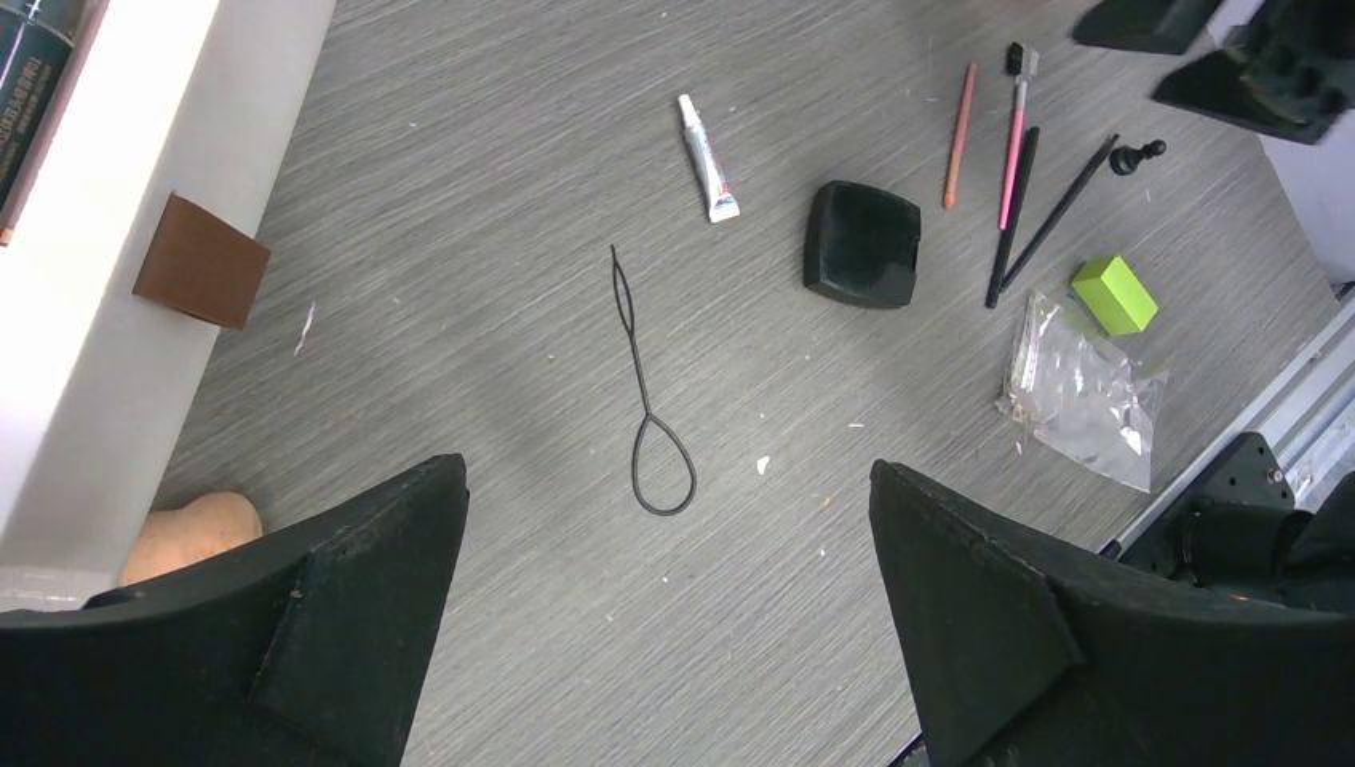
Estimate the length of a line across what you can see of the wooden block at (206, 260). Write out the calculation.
Actual size: about 2.0 cm
Edges: (186, 314), (222, 221)
Apparent size = sqrt((222 - 186)^2 + (314 - 221)^2) = 100 px
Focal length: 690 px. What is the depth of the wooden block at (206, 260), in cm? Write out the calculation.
Distance = focal length * actual size / apparent size = 690 * 2.0 / 100 = 13.8 cm
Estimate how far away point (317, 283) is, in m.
0.32
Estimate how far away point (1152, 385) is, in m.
0.49
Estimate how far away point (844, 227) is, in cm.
39.2
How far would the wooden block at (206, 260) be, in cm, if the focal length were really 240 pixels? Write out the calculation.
Distance = focal length * actual size / apparent size = 240 * 2.0 / 100 = 4.8 cm
